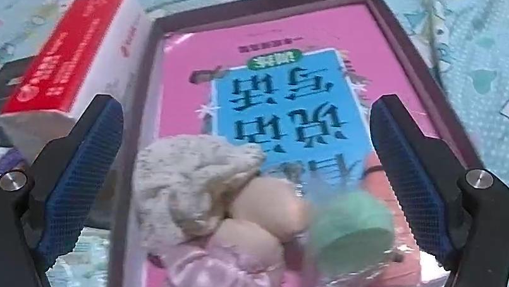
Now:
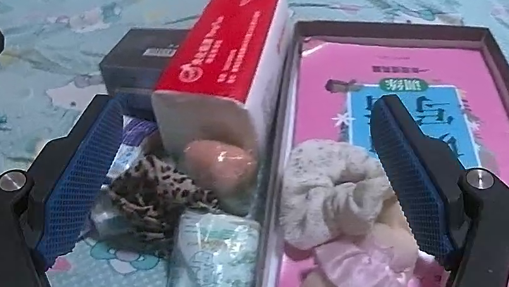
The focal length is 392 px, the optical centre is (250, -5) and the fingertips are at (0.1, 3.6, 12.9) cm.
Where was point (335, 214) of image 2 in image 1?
[179, 214]
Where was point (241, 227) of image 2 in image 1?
[92, 238]
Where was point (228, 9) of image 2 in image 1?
[74, 23]
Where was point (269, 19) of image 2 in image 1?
[107, 23]
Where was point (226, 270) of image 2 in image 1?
[82, 284]
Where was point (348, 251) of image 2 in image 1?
[190, 254]
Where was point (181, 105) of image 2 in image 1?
[23, 125]
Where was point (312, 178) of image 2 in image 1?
[161, 178]
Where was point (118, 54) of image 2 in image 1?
out of view
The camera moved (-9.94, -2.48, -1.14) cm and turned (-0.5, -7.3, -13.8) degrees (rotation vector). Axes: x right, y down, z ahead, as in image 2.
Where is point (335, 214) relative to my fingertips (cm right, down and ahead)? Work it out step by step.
Same point in image 1: (179, 214)
Lens distortion: too large to triangulate
Estimated depth ≈ 22.0 cm
Right of the camera ≈ 5.5 cm
Down from the camera ≈ 14.1 cm
Offset = (right, down, depth) − fingertips = (5.5, 14.1, 22.0) − (0.1, 3.6, 12.9) = (5.4, 10.5, 9.1) cm
Is that point where the fingertips would close? no
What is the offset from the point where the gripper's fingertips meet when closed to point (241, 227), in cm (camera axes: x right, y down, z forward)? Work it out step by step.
Same point in image 1: (92, 238)
Lens distortion: too large to triangulate
Estimated depth ≈ 21.9 cm
Right of the camera ≈ -0.6 cm
Down from the camera ≈ 14.8 cm
Offset = (right, down, depth) − fingertips = (-0.6, 14.8, 21.9) − (0.1, 3.6, 12.9) = (-0.7, 11.2, 9.0) cm
Is that point where the fingertips would close? no
